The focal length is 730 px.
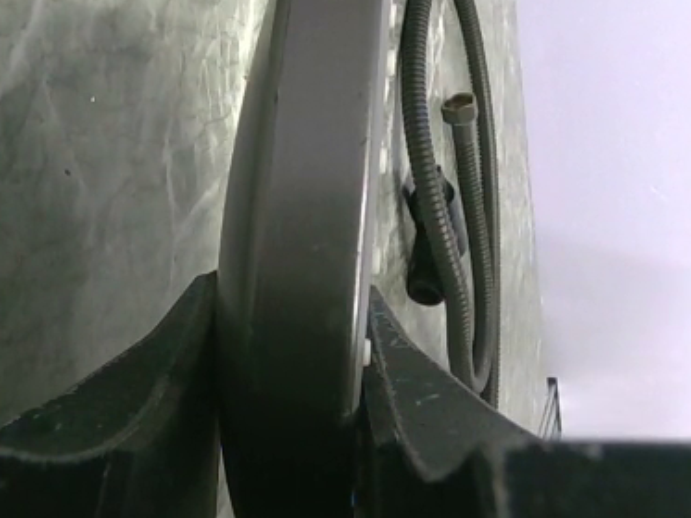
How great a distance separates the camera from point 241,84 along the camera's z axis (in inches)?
9.60

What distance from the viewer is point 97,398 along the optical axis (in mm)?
85

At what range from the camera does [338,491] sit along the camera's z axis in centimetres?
9.7

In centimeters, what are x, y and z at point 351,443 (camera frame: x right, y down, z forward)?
(0.1, 2.3, 9.4)

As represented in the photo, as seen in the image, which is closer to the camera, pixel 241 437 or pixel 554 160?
pixel 241 437

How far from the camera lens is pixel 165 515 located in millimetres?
80

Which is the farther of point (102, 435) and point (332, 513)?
point (332, 513)

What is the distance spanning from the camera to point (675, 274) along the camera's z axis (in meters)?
0.870

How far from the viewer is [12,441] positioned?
71 millimetres

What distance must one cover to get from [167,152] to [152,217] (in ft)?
0.066

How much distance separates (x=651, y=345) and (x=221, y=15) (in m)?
0.811

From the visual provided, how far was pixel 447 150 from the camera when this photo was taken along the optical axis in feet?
1.631

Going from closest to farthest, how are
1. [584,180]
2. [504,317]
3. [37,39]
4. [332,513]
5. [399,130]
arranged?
1. [332,513]
2. [37,39]
3. [399,130]
4. [504,317]
5. [584,180]

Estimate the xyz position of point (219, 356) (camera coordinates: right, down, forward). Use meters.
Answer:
(-0.017, 0.013, 0.099)

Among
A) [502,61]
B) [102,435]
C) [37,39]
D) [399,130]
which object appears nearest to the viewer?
[102,435]

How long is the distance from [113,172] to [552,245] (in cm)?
79.7

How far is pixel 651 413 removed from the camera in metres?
0.928

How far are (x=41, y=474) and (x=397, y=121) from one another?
1.215 feet

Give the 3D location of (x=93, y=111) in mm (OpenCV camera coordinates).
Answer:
(-62, -36, 176)

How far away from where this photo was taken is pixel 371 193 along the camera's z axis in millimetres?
91

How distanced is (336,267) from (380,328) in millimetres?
30

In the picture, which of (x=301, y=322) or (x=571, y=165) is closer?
(x=301, y=322)

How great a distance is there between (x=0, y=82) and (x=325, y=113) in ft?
0.309
